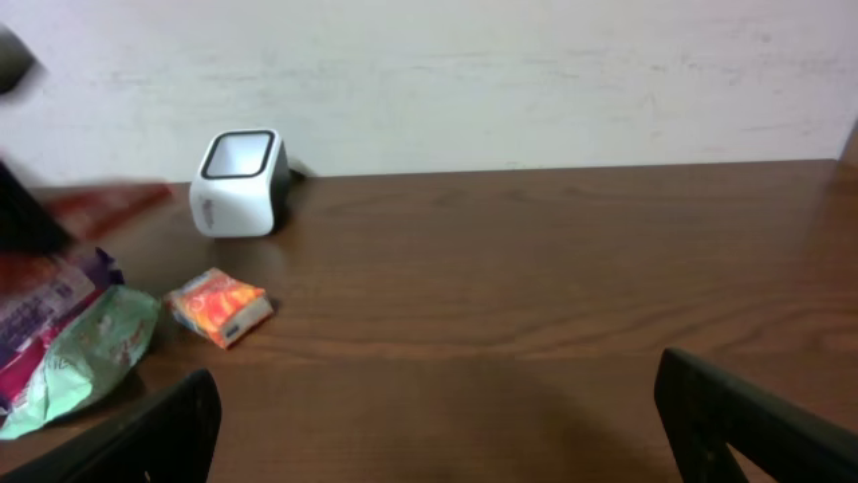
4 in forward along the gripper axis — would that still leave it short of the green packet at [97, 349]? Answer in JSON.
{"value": true}
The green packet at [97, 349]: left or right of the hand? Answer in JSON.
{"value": "left"}
